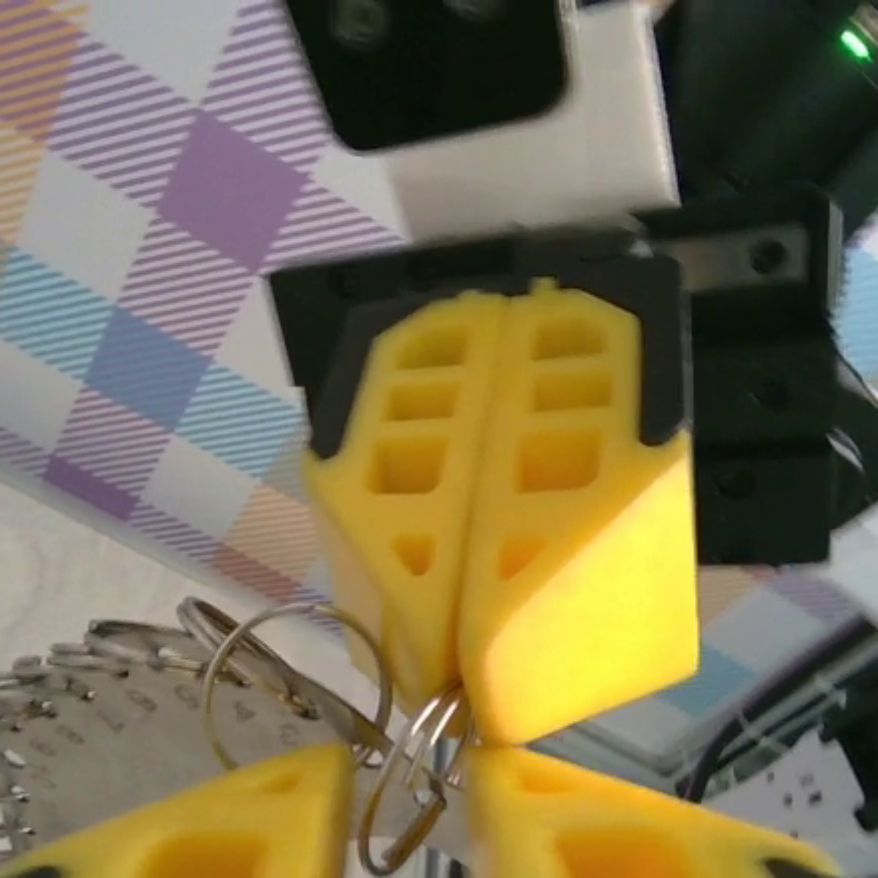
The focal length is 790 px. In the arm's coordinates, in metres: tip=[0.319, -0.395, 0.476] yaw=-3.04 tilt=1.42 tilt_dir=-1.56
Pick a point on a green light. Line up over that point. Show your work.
Green light: pixel (850, 41)
Where the gripper would land: (408, 781)
Gap right in the image ≈ 0.053 m
Gap up in the image ≈ 0.138 m
Image right, in the arm's axes = (cos(yaw), sin(yaw)) = (cos(-3.04), sin(-3.04)) = (-0.995, -0.101)
Image up, in the arm's axes = (-sin(yaw), cos(yaw)) = (0.101, -0.995)
Move = gap right × image right + gap up × image up = 0.053 × (-0.995, -0.101) + 0.138 × (0.101, -0.995) = (-0.039, -0.143) m
Target = tip + move = (0.319, -0.395) + (-0.039, -0.143) = (0.280, -0.538) m
Length of the move = √((-0.039)² + (-0.143)²) = 0.148 m
Lined up already (within 0.02 m)? 0.148 ≥ 0.02, so no
